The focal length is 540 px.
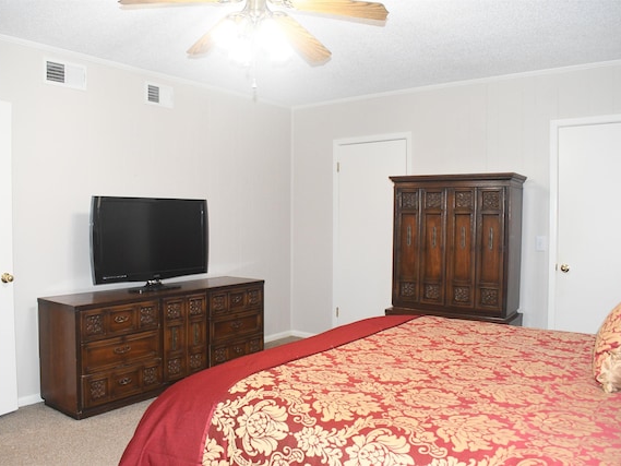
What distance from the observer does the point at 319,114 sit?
19.2ft

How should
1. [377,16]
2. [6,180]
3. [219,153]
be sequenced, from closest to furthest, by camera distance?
[377,16]
[6,180]
[219,153]

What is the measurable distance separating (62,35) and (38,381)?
246 centimetres

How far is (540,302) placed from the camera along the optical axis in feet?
15.2

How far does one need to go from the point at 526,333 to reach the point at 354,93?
125 inches

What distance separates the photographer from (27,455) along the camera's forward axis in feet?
9.86

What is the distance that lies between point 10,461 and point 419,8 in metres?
3.46

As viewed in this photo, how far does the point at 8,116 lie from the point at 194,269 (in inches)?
72.6

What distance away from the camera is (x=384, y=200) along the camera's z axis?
5.43 metres

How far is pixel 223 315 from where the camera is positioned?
4468 millimetres

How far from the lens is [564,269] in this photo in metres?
4.52

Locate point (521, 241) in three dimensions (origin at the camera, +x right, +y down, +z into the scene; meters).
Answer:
(1.81, 0.07, 4.66)

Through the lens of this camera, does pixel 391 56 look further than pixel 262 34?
Yes

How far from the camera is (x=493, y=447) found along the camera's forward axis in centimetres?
152

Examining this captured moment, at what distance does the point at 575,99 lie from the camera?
4.44 m

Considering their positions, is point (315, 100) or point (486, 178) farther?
point (315, 100)

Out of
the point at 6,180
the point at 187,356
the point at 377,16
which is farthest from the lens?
the point at 187,356

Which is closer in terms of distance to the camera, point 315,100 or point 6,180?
point 6,180

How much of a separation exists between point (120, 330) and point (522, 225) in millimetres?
3378

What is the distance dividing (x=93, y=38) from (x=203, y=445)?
2992 mm

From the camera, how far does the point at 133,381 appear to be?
12.5 feet

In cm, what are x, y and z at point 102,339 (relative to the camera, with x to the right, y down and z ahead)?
(-141, 73, 360)

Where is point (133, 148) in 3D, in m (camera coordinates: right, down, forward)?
(-1.48, -0.70, 4.44)
